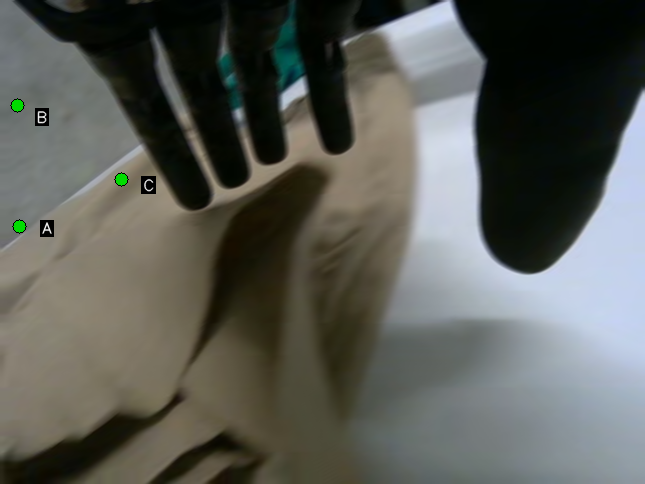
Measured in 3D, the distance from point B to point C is 47.8 cm.
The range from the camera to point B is 64.3 cm.
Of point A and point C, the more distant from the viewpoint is point A.
